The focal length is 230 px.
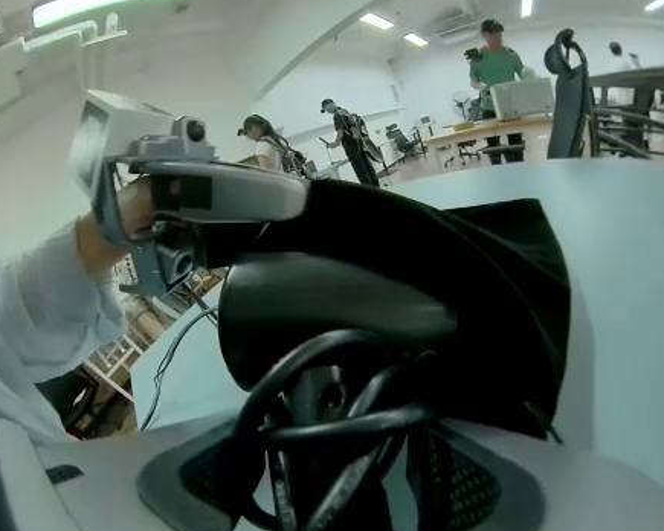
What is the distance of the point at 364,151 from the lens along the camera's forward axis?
3.357 meters

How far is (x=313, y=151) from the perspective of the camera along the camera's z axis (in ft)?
12.339

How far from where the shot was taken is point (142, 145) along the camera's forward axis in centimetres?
11.8

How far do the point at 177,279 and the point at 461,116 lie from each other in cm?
714.7

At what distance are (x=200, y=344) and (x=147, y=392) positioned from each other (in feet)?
0.414

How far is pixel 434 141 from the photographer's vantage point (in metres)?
1.624

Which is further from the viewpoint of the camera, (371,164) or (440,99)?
(440,99)

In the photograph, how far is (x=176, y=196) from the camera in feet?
0.422

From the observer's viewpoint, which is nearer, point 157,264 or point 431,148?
point 157,264

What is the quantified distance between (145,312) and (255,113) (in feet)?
9.526

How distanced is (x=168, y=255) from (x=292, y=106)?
13.622 feet

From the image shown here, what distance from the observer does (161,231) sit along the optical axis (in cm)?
14.5

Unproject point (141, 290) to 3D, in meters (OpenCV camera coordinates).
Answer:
(-0.155, 0.015, 0.156)

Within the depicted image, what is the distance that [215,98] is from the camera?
260.9 centimetres

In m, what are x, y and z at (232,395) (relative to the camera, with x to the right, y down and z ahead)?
(-0.106, 0.134, 0.207)

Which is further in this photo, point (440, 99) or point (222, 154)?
point (440, 99)

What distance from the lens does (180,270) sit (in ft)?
0.536
